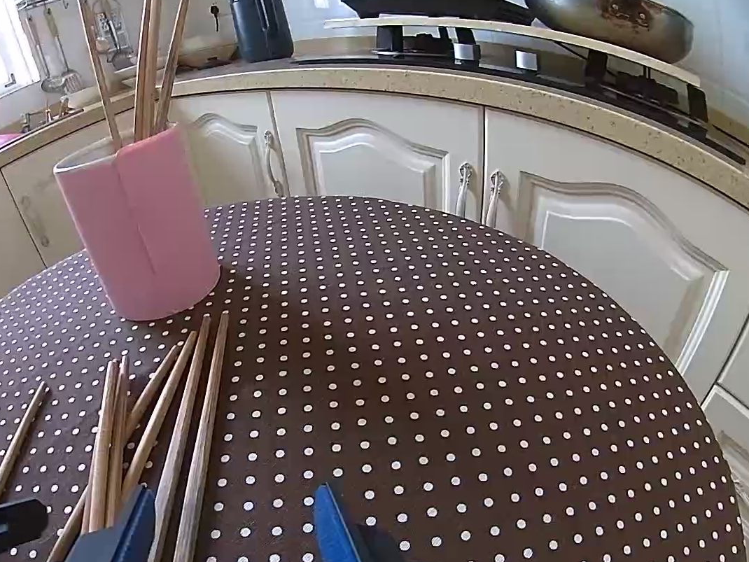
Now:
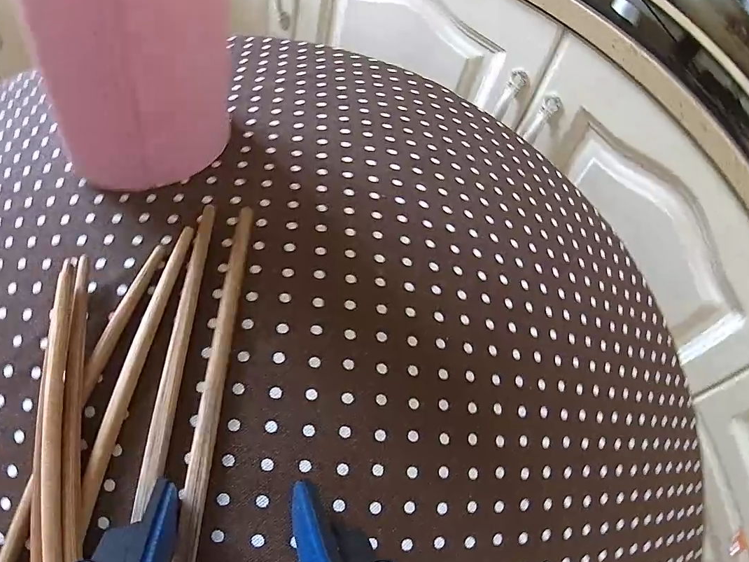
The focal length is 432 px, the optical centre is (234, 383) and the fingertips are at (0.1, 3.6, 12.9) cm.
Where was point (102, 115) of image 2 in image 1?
[129, 265]
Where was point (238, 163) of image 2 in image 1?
[226, 290]
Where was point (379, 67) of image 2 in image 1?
[341, 201]
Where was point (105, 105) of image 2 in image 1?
[129, 257]
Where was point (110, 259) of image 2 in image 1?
[144, 359]
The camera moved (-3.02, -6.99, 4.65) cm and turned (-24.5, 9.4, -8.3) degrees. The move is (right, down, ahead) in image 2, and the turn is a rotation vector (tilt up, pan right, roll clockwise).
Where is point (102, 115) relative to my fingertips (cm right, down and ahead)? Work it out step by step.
Same point in image 1: (129, 265)
Lens distortion: too large to triangulate
Estimated depth ≈ 11.9 cm
Right of the camera ≈ -4.4 cm
Down from the camera ≈ -8.9 cm
From the fingertips = (right, down, depth) − fingertips = (-4.4, -8.9, 11.9) − (0.1, 3.6, 12.9) = (-4.5, -12.5, -1.0) cm
If I closed now, would that point be between the fingertips? no
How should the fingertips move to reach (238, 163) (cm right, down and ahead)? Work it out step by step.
Same point in image 1: (226, 290)
Lens distortion: too large to triangulate
Estimated depth ≈ 16.4 cm
Right of the camera ≈ 0.2 cm
Down from the camera ≈ -9.2 cm
From the fingertips = (right, down, depth) − fingertips = (0.2, -9.2, 16.4) − (0.1, 3.6, 12.9) = (0.1, -12.8, 3.5) cm
If I closed now, would that point be between the fingertips? no
